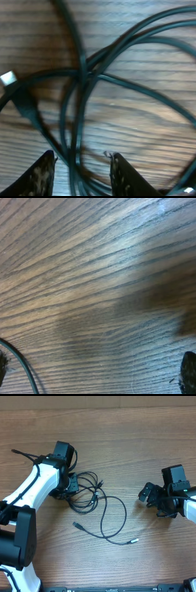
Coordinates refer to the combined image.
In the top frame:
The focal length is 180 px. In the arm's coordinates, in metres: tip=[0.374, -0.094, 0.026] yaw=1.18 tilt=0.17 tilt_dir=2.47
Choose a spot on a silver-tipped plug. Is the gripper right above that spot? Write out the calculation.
Silver-tipped plug: pixel (8, 79)
Going straight down, the gripper lands at: (81, 132)
Error right in the image ≈ -0.046 m
Error up in the image ≈ 0.038 m
Image right, in the arm's axes = (cos(yaw), sin(yaw)) = (cos(1.18), sin(1.18)) = (0.381, 0.925)
Image up, in the arm's axes = (-sin(yaw), cos(yaw)) = (-0.925, 0.381)
Move = error right × image right + error up × image up = -0.046 × (0.381, 0.925) + 0.038 × (-0.925, 0.381) = (-0.053, -0.028) m
Target = tip + move = (0.374, -0.094) + (-0.053, -0.028) = (0.321, -0.122) m
Distance to move = √((-0.053)² + (-0.028)²) = 0.060 m
Lined up (within 0.02 m)? 0.060 ≥ 0.02, so no
